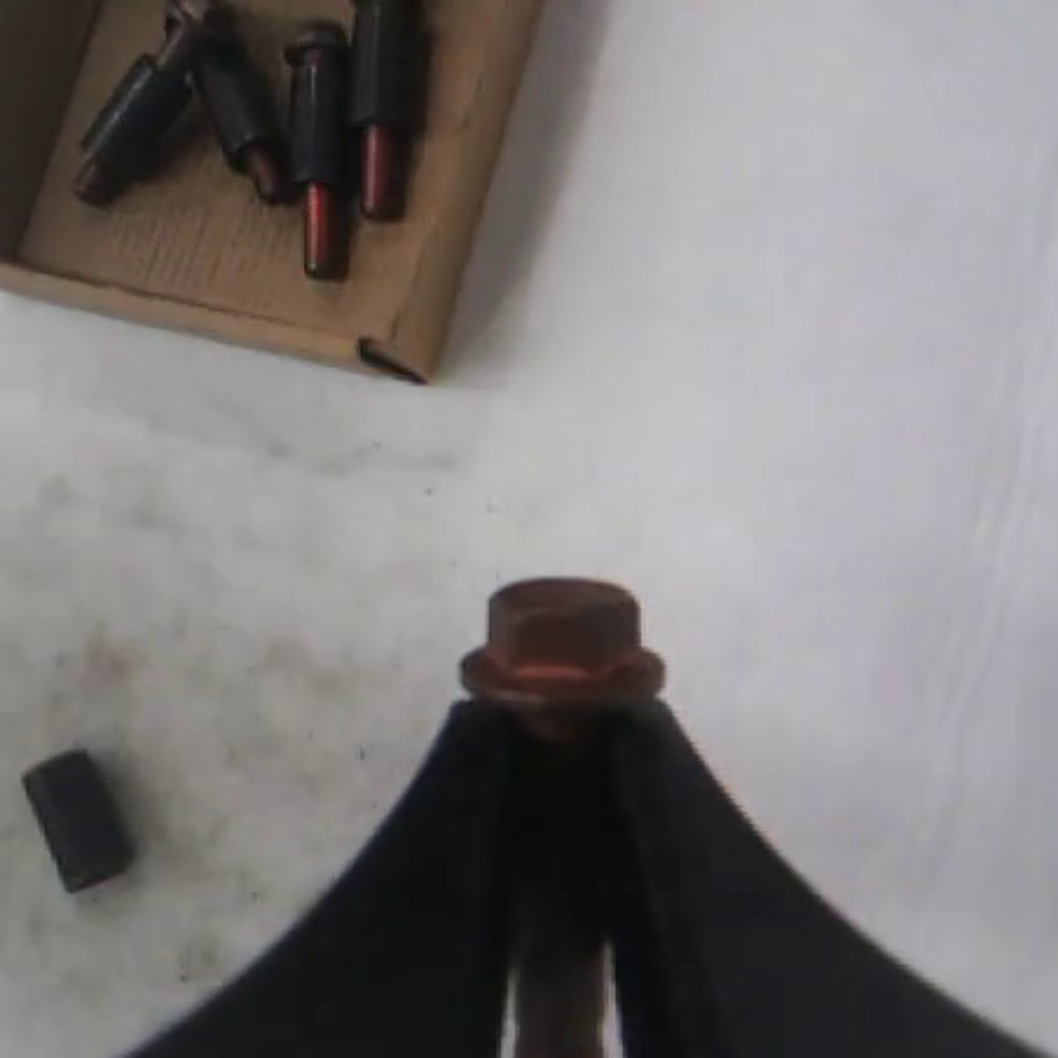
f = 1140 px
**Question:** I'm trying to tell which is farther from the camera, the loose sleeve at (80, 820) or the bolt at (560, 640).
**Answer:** loose sleeve

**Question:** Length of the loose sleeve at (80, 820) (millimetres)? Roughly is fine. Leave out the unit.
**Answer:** 35

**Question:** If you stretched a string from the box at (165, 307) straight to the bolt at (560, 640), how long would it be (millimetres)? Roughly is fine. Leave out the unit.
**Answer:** 225

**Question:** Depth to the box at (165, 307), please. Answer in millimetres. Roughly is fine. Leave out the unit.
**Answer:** 297

